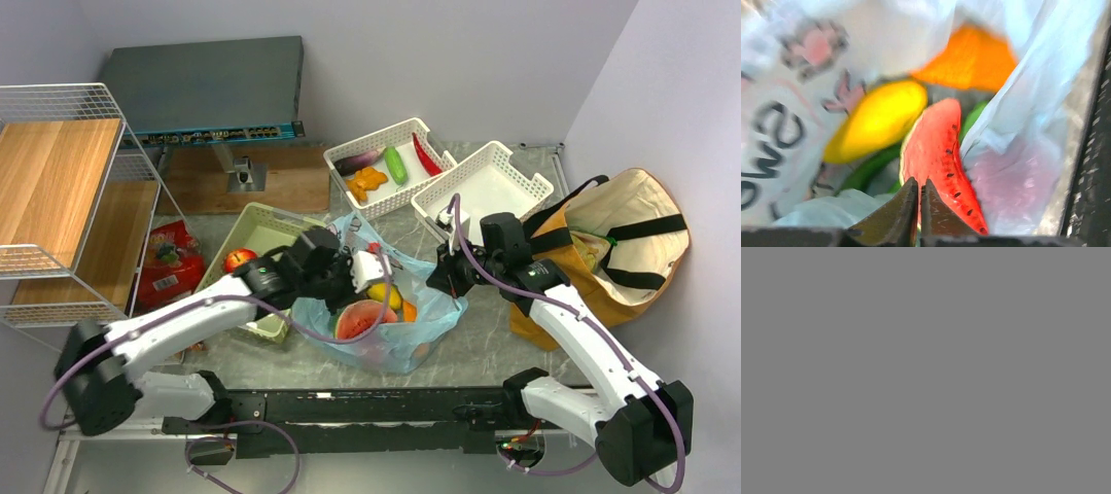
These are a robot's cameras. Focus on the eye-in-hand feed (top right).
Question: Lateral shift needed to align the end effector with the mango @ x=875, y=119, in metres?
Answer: Close to 0.05 metres to the left.

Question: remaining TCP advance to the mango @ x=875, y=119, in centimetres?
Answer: Still 10 centimetres.

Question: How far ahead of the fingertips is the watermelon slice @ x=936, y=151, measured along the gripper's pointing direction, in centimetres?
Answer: 6 centimetres.

